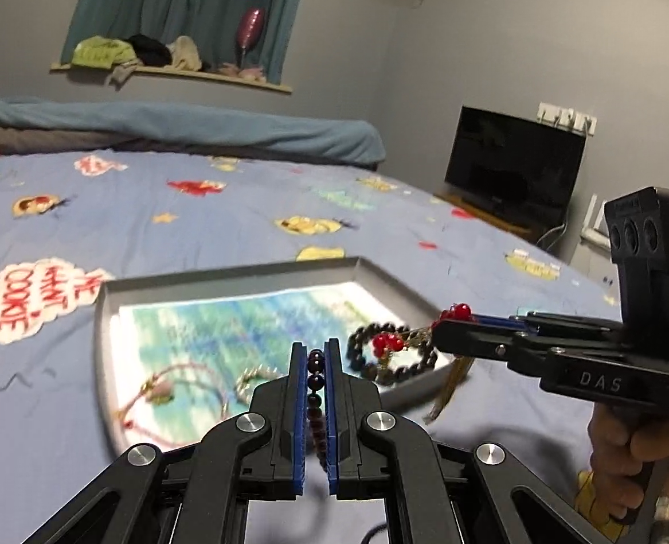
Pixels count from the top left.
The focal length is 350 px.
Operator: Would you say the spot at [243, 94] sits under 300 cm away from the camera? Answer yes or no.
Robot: yes
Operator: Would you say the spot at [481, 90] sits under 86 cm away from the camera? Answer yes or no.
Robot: no
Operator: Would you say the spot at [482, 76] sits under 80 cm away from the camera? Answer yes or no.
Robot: no
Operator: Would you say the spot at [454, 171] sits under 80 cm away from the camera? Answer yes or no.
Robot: no
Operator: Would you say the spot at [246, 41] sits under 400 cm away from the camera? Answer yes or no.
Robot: yes
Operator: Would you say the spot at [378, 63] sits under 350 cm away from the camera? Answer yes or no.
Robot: yes
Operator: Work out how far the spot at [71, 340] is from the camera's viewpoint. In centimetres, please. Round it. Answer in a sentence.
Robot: It's 23 cm away.
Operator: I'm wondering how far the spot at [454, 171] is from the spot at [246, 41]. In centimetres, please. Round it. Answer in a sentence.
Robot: I get 191 cm.
